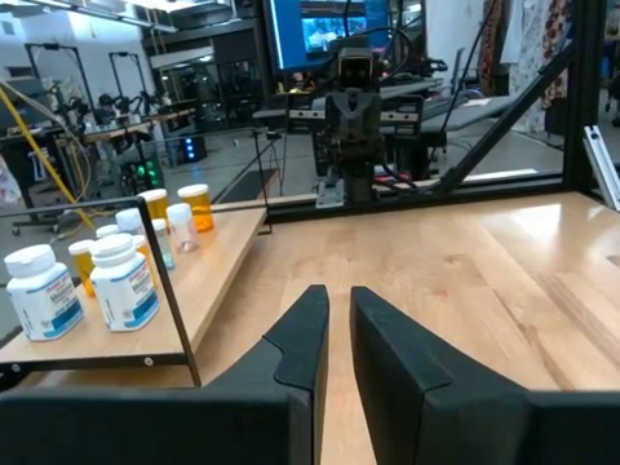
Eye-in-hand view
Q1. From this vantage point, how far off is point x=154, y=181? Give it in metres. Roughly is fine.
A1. 4.46 m, roughly.

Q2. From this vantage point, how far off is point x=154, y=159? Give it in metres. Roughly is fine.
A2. 4.51 m, roughly.

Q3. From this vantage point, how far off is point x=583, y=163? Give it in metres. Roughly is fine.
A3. 0.69 m, roughly.

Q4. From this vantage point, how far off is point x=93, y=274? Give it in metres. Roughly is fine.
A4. 0.37 m, roughly.

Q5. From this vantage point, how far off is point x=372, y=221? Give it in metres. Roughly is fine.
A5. 0.71 m, roughly.

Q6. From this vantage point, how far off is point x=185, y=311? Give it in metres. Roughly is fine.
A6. 0.41 m, roughly.

